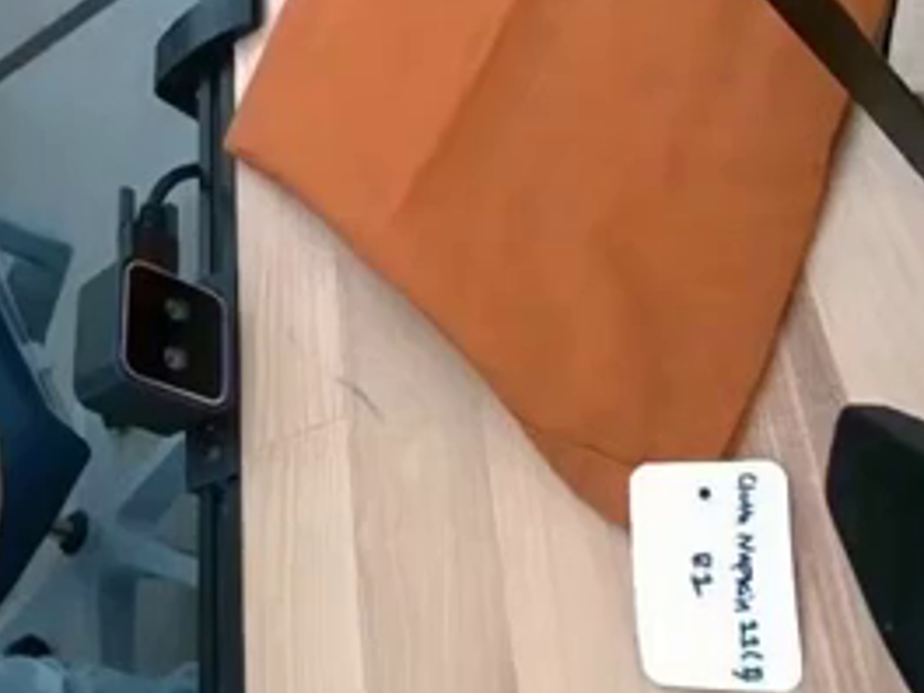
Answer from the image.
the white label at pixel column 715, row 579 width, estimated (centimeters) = 3.5
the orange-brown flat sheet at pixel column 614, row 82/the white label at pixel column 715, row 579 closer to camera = white label
